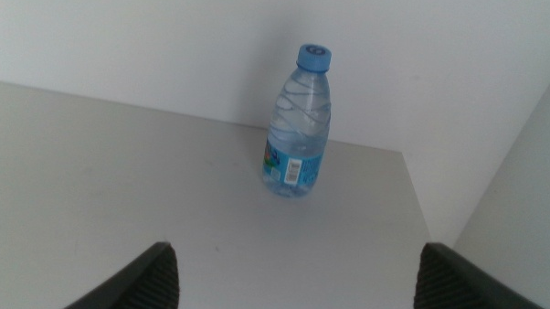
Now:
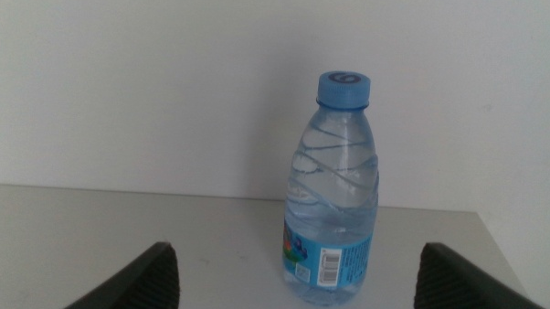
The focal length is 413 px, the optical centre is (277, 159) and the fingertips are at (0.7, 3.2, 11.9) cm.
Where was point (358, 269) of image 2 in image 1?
[311, 175]
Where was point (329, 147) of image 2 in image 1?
[301, 94]
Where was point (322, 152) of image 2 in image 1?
[296, 96]
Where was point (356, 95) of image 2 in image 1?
[321, 63]
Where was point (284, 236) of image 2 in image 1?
[266, 149]
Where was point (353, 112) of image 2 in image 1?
[318, 73]
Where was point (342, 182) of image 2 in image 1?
[307, 117]
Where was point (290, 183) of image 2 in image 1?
[274, 115]
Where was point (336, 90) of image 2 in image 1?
[309, 58]
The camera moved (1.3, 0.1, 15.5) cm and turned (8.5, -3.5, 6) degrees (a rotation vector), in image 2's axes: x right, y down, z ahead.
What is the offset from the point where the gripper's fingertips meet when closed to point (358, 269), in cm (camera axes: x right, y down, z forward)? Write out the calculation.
Match in image 1: (311, 175)
Lens distortion: small
With the camera's turn undone = (311, 175) rotated by (-8.5, 3.5, -6) degrees = (342, 232)
Shift in y = 232 − 269 = -37 px
Pixels from centre = 232 − 159 = 73 px
Depth = (focal length × move down − pixels from centre × move ahead) / shift = (413 × 0.1 − 73 × 15.5) / (-37) = (41.3 − 1131.5) / (-37) = -1090.2 / (-37) = 29.5 cm
Right of the camera = (x − centre x) × depth / focal length = (358 − 277) × 29.5 / 413 = 5.8 cm
Down from the camera = (y − centre y) × depth / focal length = (269 − 159) × 29.5 / 413 = 7.9 cm
From the fingertips = (right, down, depth) − fingertips = (5.8, 7.9, 29.5) − (0.7, 3.2, 11.9) = (5.1, 4.7, 17.6) cm
Between the fingers? no
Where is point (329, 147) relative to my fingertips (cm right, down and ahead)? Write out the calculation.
Match in image 1: (301, 94)
Lens distortion: small
With the camera's turn undone = (301, 94) rotated by (-8.5, 3.5, -6) degrees = (322, 152)
Shift in x = 322 − 329 = -7 px, too small to triangulate
Depth ≈ 26.7 cm
Right of the camera = (x − centre x) × depth / focal length = (329 − 277) × 26.7 / 413 = 3.4 cm
Down from the camera = (y − centre y) × depth / focal length = (147 − 159) × 26.7 / 413 = -0.8 cm
From the fingertips = (right, down, depth) − fingertips = (3.4, -0.8, 26.7) − (0.7, 3.2, 11.9) = (2.7, -4.0, 14.8) cm
Between the fingers? no
